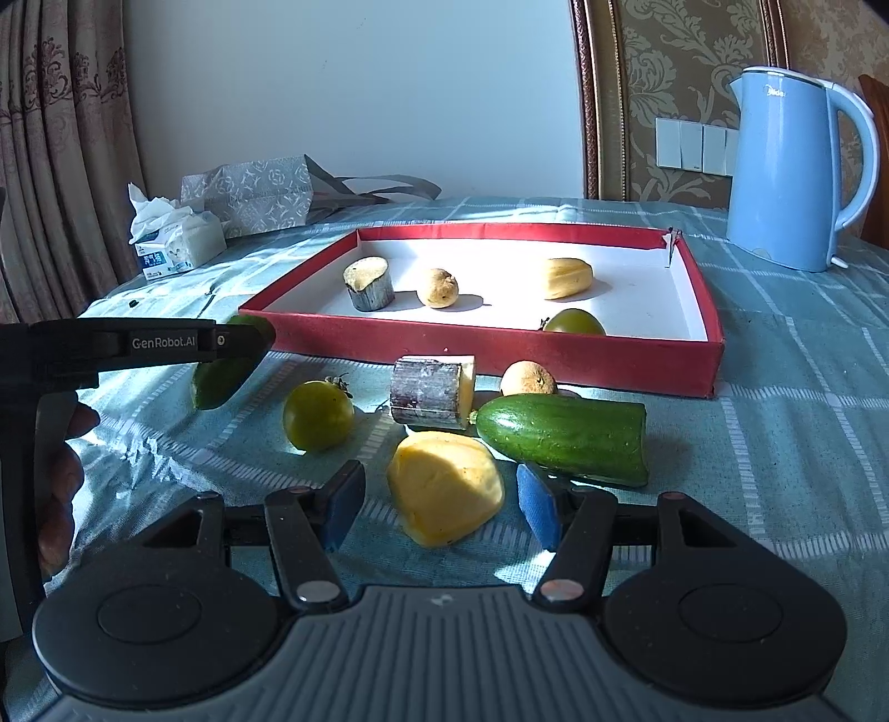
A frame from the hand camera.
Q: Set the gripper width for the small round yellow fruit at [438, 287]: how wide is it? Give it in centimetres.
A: About 2.9 centimetres.
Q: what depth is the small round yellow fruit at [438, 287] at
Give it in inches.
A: About 11.5 inches.
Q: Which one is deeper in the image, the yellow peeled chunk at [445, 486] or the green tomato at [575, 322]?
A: The green tomato.
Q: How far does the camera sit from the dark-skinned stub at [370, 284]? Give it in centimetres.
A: About 29.8 centimetres.
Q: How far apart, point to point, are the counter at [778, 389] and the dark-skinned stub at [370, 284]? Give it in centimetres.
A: About 28.6 centimetres.
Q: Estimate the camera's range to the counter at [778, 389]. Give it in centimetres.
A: About 18.7 centimetres.
